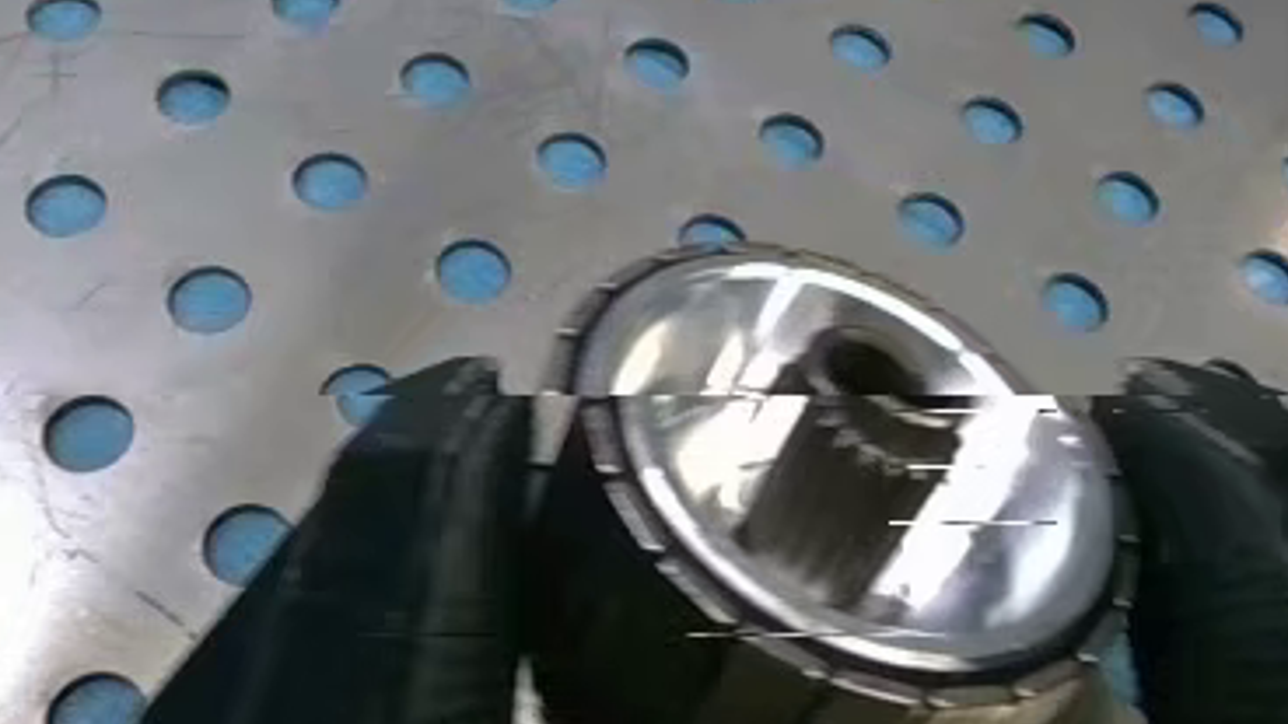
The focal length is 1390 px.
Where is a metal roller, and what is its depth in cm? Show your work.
Location: (831, 568)
Edges: (540, 521), (1118, 609)
Size in the image = √((1118 - 540)² + (609 - 521)²) = 585 px
Real size ≈ 3.8 cm
Depth = focal length · real size / size in the image = 1390 · 3.8 / 585 = 9.0 cm
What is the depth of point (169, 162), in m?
0.124
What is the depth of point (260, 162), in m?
0.125
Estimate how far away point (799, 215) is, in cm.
13.3
